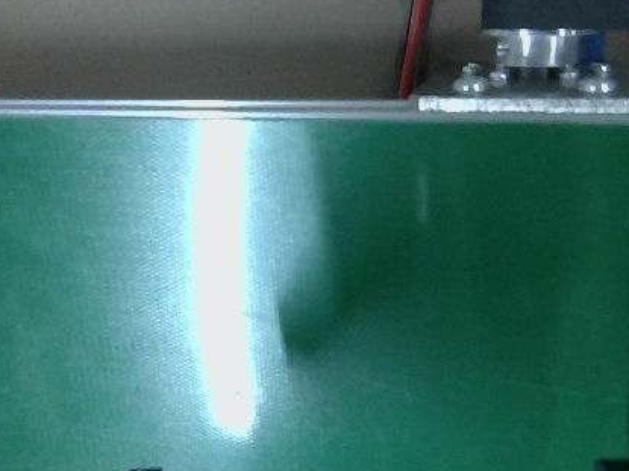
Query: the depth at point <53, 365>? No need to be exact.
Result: About 19 centimeters
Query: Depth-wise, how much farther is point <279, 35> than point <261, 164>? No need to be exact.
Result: About 6 centimeters
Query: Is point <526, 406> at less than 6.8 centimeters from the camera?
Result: No
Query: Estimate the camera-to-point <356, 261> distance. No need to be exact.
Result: About 16 centimeters
